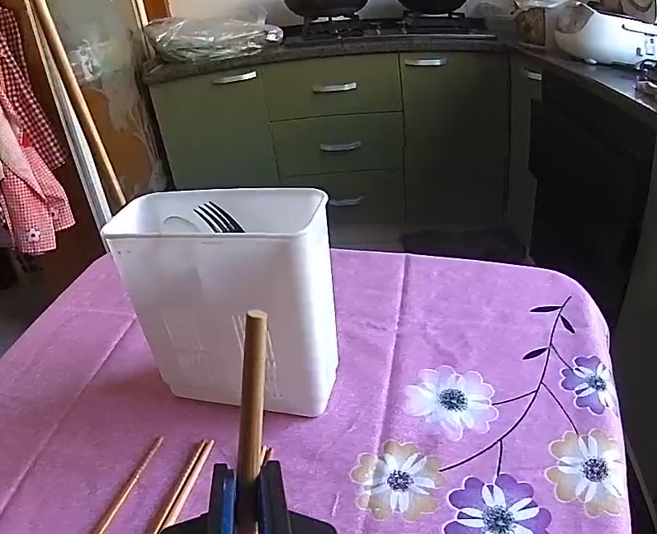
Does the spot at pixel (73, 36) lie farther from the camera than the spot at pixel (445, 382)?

Yes

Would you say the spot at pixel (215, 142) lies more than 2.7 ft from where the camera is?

Yes

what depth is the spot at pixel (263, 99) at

5.7 ft

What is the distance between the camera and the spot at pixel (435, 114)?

5.8 ft

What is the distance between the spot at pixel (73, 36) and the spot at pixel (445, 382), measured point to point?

4.5 ft

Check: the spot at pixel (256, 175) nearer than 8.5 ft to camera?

Yes

